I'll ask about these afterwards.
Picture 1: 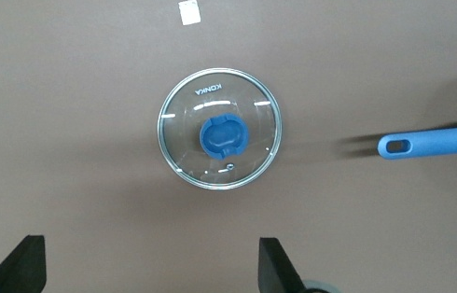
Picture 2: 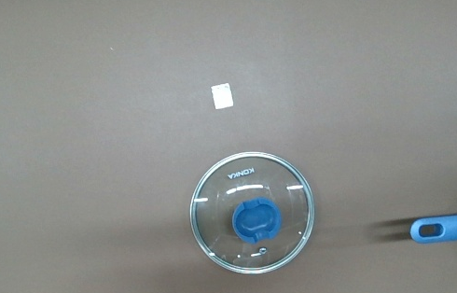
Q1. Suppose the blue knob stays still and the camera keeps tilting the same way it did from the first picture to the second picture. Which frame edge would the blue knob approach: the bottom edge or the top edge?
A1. the bottom edge

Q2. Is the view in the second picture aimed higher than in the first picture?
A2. yes

